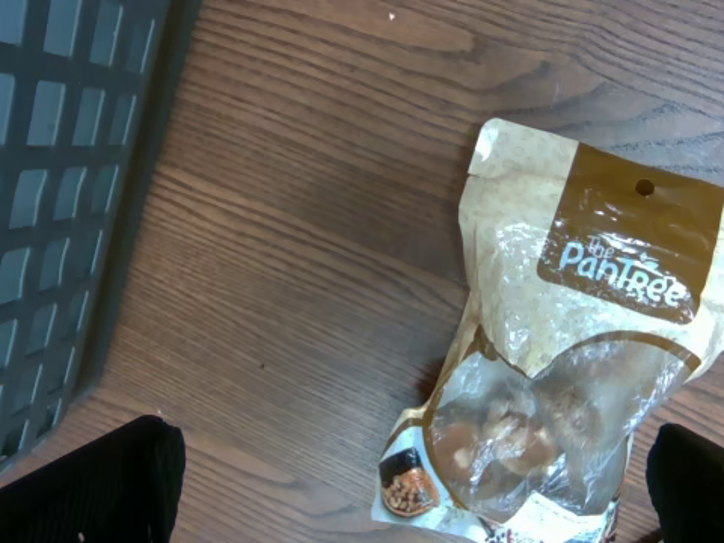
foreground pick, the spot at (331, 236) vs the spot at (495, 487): spot at (495, 487)
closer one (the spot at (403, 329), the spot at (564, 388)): spot at (564, 388)
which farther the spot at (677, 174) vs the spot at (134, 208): spot at (134, 208)
